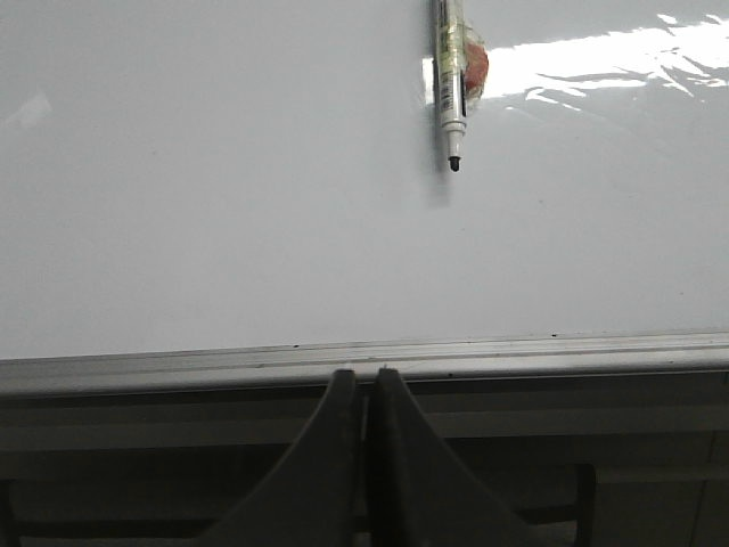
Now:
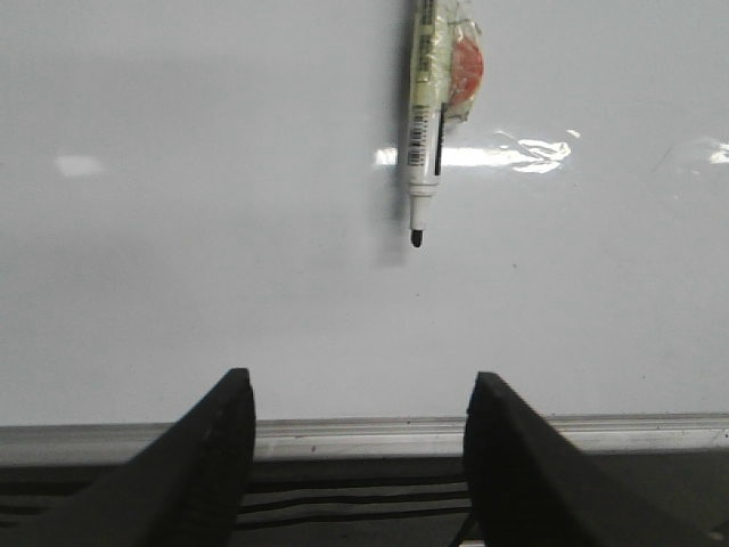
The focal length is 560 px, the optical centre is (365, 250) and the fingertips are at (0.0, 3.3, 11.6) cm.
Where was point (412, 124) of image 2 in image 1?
[442, 85]
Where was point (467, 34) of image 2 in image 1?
[472, 39]
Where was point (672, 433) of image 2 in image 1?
[726, 345]
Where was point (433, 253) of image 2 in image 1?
[472, 194]
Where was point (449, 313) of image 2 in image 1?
[491, 243]
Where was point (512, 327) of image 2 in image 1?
[547, 253]
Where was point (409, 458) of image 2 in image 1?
[474, 376]
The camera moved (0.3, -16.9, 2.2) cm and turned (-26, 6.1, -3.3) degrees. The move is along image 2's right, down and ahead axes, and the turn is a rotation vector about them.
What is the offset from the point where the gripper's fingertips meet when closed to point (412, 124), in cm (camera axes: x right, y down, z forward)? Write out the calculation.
Same point in image 1: (442, 85)
Lens distortion: small
Corrected for the turn = (442, 85) rotated by (26, -6.1, 3.3) degrees = (415, -252)
Parallax in y = -252 − 124 = -376 px
Pixels from centre = -252 − 250 = -502 px
Depth = (focal length × move down − pixels from centre × move ahead) ÷ parallax = (560 × (-16.9) − (-502) × 2.2) ÷ (-376) = (-9464 − (-1104.4)) ÷ (-376) = -8359.6 ÷ (-376) = 22.2 cm
Right of the camera = (x − centre x) × depth ÷ focal length = (412 − 365) × 22.2 ÷ 560 = 1.9 cm
Down from the camera = (y − centre y) × depth ÷ focal length = (124 − 250) × 22.2 ÷ 560 = -5.0 cm
Offset = (right, down, depth) − fingertips = (1.9, -5.0, 22.2) − (0.0, 3.3, 11.6) = (1.9, -8.3, 10.6) cm
Would the fingertips close on that exact spot? no
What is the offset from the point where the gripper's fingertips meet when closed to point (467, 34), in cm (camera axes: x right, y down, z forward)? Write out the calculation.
Same point in image 1: (472, 39)
Lens distortion: small
Corrected for the turn = (472, 39) rotated by (26, -6.1, 3.3) degrees = (462, -325)
Parallax in y = -325 − 34 = -359 px
Pixels from centre = -325 − 250 = -575 px
Depth = (focal length × move down − pixels from centre × move ahead) ÷ parallax = (560 × (-16.9) − (-575) × 2.2) ÷ (-359) = (-9464 − (-1265)) ÷ (-359) = -8199 ÷ (-359) = 22.8 cm
Right of the camera = (x − centre x) × depth ÷ focal length = (467 − 365) × 22.8 ÷ 560 = 4.2 cm
Down from the camera = (y − centre y) × depth ÷ focal length = (34 − 250) × 22.8 ÷ 560 = -8.8 cm
Offset = (right, down, depth) − fingertips = (4.2, -8.8, 22.8) − (0.0, 3.3, 11.6) = (4.2, -12.1, 11.2) cm
Would the fingertips close on that exact spot? no
